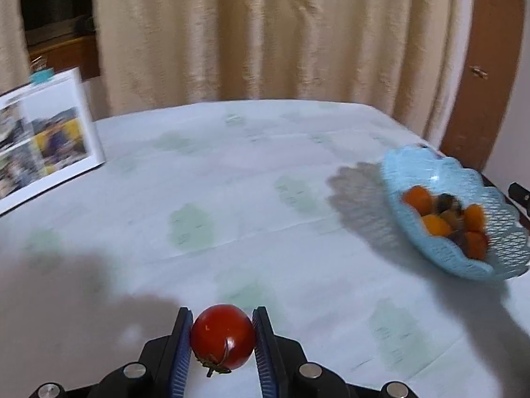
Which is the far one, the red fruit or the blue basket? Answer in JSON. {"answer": "blue basket"}
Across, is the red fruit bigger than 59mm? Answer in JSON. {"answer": false}
